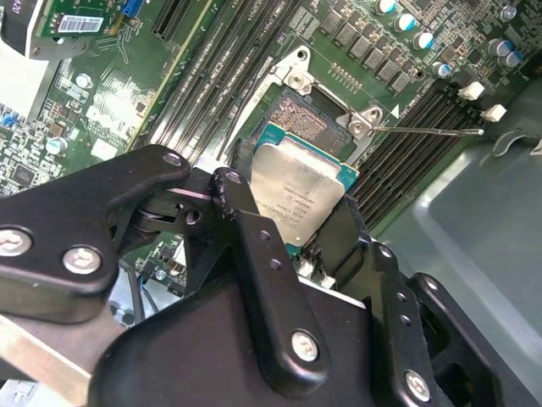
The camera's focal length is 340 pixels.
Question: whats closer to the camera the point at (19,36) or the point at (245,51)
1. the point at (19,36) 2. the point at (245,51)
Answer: 1. the point at (19,36)

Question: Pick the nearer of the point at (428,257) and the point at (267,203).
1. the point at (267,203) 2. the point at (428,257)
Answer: 1. the point at (267,203)

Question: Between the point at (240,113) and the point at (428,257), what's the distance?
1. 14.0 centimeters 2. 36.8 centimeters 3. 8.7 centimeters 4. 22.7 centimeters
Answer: 1. 14.0 centimeters

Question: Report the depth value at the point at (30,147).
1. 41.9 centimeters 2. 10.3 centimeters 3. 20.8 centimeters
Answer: 3. 20.8 centimeters

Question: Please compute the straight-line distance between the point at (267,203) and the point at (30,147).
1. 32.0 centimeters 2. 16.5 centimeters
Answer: 2. 16.5 centimeters

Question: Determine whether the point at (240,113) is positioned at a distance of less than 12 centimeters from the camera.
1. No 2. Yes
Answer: 1. No

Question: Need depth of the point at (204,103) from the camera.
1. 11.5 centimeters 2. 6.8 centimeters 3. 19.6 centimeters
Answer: 3. 19.6 centimeters

